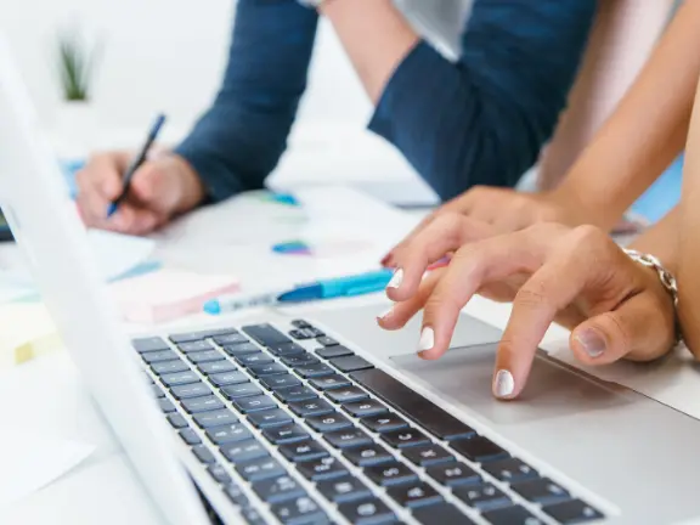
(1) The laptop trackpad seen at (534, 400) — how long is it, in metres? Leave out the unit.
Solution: 0.106
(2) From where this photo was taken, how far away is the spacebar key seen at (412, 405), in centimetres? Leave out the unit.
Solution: 60.6
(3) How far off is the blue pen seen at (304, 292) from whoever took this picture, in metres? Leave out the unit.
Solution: 0.814
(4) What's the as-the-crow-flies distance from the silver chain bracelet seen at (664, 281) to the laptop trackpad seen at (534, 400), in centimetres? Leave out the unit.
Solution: 14.9
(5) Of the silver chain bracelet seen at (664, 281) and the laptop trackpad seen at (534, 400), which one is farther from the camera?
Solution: silver chain bracelet
